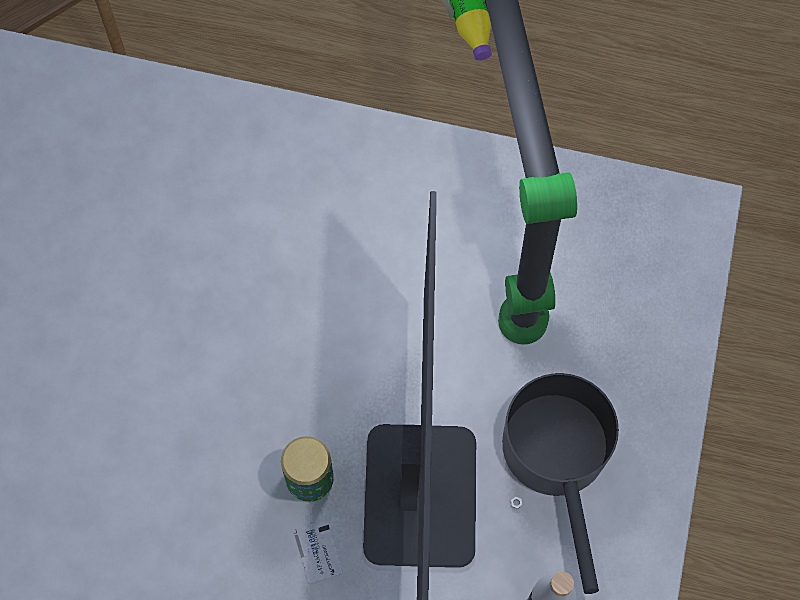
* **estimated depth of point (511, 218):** 7.4 ft
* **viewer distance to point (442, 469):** 6.8 ft
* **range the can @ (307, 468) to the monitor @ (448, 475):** 0.8 ft
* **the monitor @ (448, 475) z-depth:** 6.8 ft
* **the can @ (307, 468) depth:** 6.5 ft
